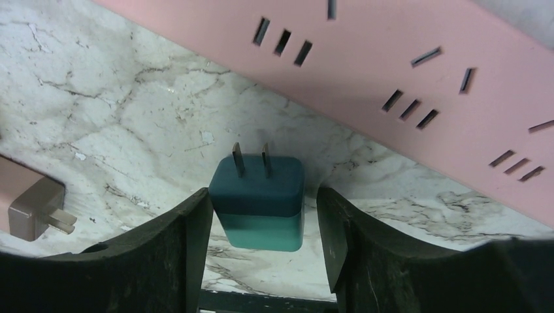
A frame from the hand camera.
A mislabeled point sits on the teal plug although it was supposed to mark the pink power strip. Is the mistake an offset to the left or right?
left
If the camera had to face away from the pink power strip, which way would it rotate, left or right?
left
If this photo were flipped upside down, would the pink power strip appear above the teal plug?
no
